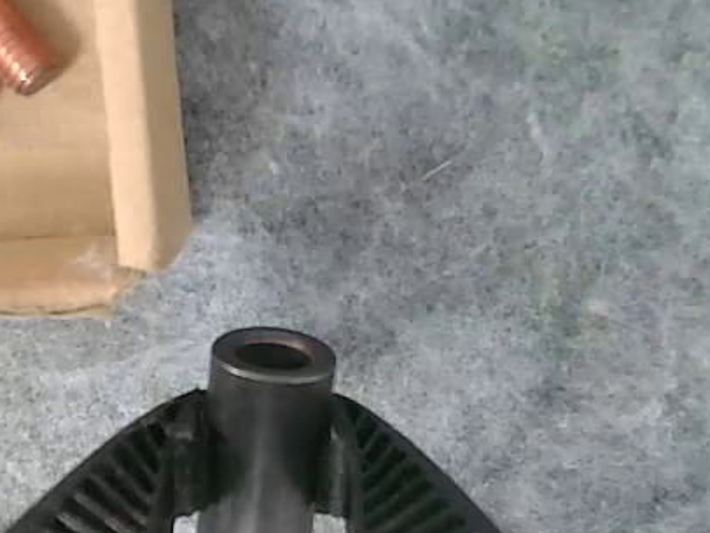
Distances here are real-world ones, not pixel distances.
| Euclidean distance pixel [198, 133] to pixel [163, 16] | 2.4 centimeters. |
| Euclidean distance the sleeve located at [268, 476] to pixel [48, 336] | 6.0 centimeters. |
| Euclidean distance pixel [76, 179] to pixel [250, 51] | 4.0 centimeters. |
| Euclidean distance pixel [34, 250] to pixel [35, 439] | 4.2 centimeters. |
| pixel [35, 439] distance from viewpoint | 15.3 centimeters. |
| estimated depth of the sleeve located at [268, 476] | 11.6 centimeters. |
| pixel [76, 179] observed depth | 14.4 centimeters. |
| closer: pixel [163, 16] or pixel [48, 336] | Pixel [163, 16]. |
